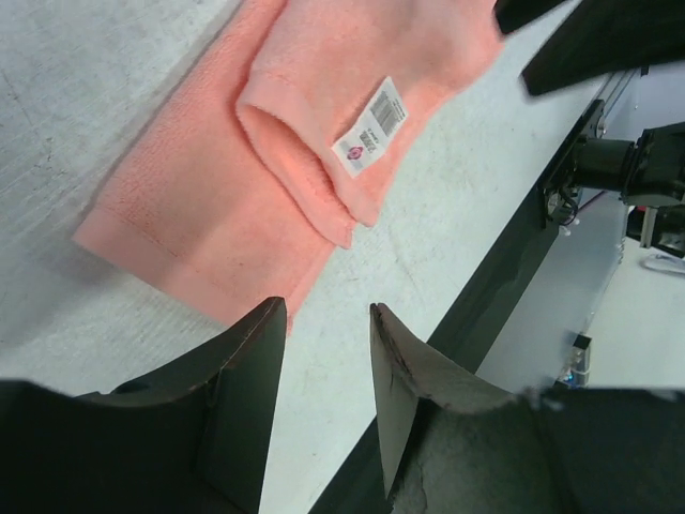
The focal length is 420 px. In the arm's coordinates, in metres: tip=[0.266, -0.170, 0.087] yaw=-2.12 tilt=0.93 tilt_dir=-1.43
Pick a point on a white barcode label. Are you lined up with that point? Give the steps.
White barcode label: pixel (365, 144)
Spot straight below the gripper: (214, 257)
Gap right in the image ≈ 0.080 m
Gap up in the image ≈ 0.050 m
Image right, in the arm's axes = (cos(yaw), sin(yaw)) = (cos(-2.12), sin(-2.12)) = (-0.522, -0.853)
Image up, in the arm's axes = (-sin(yaw), cos(yaw)) = (0.853, -0.522)
Move = gap right × image right + gap up × image up = 0.080 × (-0.522, -0.853) + 0.050 × (0.853, -0.522) = (0.001, -0.094) m
New position = tip + move = (0.266, -0.170) + (0.001, -0.094) = (0.267, -0.264) m
Length of the move = √(0.001² + (-0.094)²) = 0.094 m
Lined up (within 0.02 m)? 0.094 ≥ 0.02, so no
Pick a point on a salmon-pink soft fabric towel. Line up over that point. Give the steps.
Salmon-pink soft fabric towel: pixel (231, 202)
Spot straight below the gripper: (214, 257)
Gap right in the image ≈ 0.010 m
Gap up in the image ≈ 0.025 m
Image right, in the arm's axes = (cos(yaw), sin(yaw)) = (cos(-2.12), sin(-2.12)) = (-0.522, -0.853)
Image up, in the arm's axes = (-sin(yaw), cos(yaw)) = (0.853, -0.522)
Move = gap right × image right + gap up × image up = 0.010 × (-0.522, -0.853) + 0.025 × (0.853, -0.522) = (0.016, -0.022) m
New position = tip + move = (0.266, -0.170) + (0.016, -0.022) = (0.282, -0.192) m
Length of the move = √(0.016² + (-0.022)²) = 0.027 m
Already lined up (within 0.02 m)? 0.027 ≥ 0.02, so no
